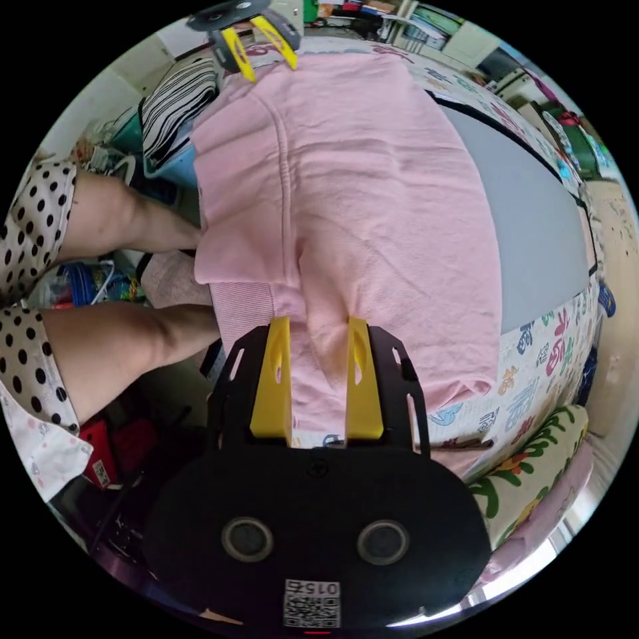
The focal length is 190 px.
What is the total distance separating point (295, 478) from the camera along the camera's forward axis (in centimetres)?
4.2

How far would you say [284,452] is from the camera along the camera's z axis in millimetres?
49

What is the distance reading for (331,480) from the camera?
4.2 cm

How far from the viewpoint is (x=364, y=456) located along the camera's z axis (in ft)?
0.157
